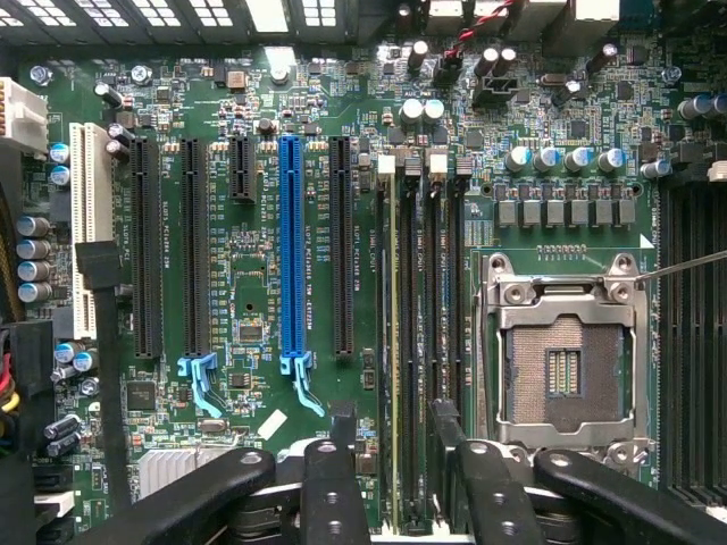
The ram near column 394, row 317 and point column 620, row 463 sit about 11.6 centimeters from each other.
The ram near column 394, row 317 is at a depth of 19.0 centimeters.
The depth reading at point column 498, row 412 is 19.1 centimeters.
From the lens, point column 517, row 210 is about 19.2 centimeters away.
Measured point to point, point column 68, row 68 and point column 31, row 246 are 7.7 centimeters apart.
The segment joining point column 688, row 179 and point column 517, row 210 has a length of 6.7 centimeters.
